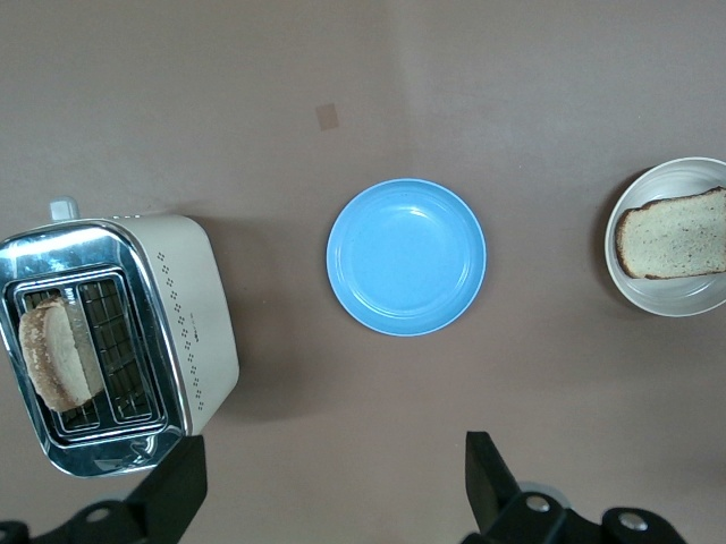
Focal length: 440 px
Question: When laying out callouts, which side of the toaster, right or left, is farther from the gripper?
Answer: left

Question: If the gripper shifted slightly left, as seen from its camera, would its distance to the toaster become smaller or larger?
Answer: smaller

